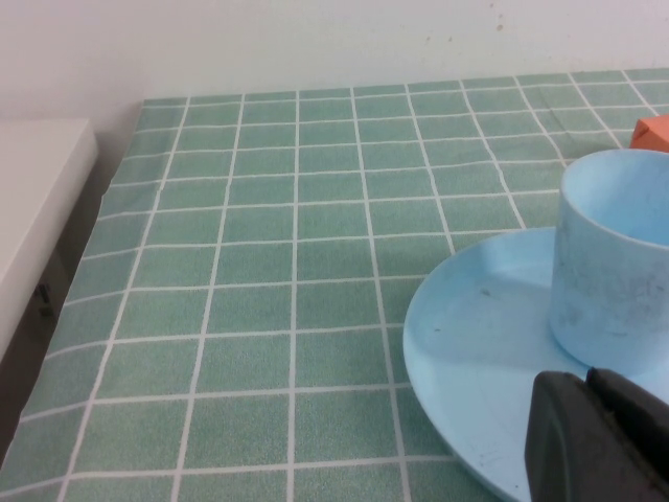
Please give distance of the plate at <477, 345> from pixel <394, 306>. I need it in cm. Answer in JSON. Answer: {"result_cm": 5.6}
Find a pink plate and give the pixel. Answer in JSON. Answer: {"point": null}
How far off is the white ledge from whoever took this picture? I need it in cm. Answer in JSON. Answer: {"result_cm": 45.8}
